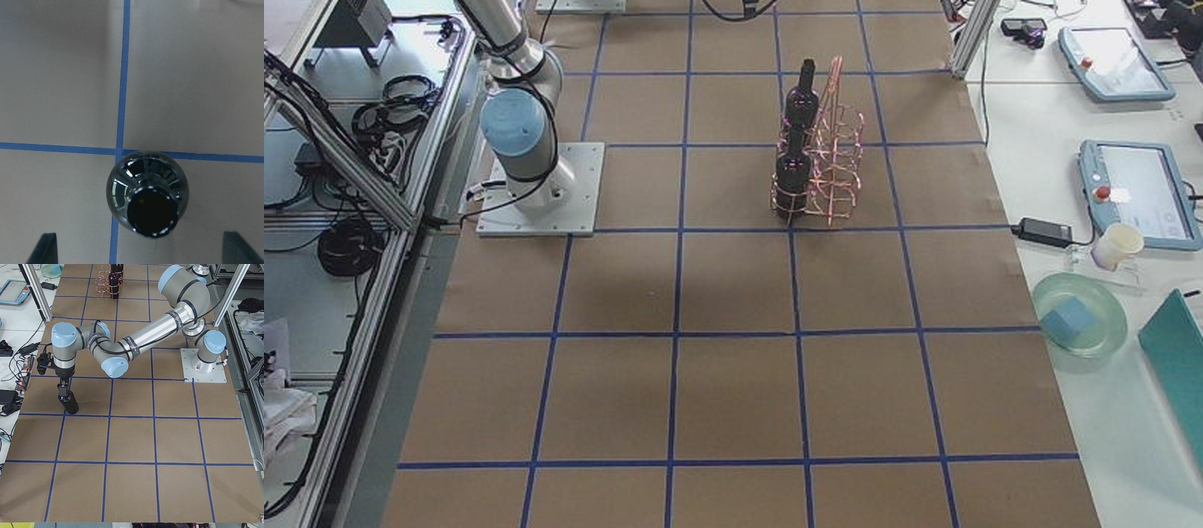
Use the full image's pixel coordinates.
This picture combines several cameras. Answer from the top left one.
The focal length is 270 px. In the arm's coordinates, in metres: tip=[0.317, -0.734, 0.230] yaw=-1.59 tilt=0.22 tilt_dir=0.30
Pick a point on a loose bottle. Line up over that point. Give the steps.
Loose bottle: at (151, 195)
Going straight down, the gripper lands at: (137, 198)
Error right in the picture ≈ 0.007 m
Error up in the picture ≈ 0.027 m
Picture right, in the arm's axes = (cos(yaw), sin(yaw)) = (cos(-1.59), sin(-1.59)) = (-0.019, -1.000)
Picture up, in the arm's axes = (-sin(yaw), cos(yaw)) = (1.000, -0.019)
Move = error right · picture right + error up · picture up = 0.007 · (-0.019, -1.000) + 0.027 · (1.000, -0.019) = (0.027, -0.008) m
Target = tip + move = (0.317, -0.734) + (0.027, -0.008) = (0.344, -0.742) m
Distance to move = √(0.027² + (-0.008)²) = 0.028 m
Already lined up (within 0.02 m)? 0.028 ≥ 0.02, so no
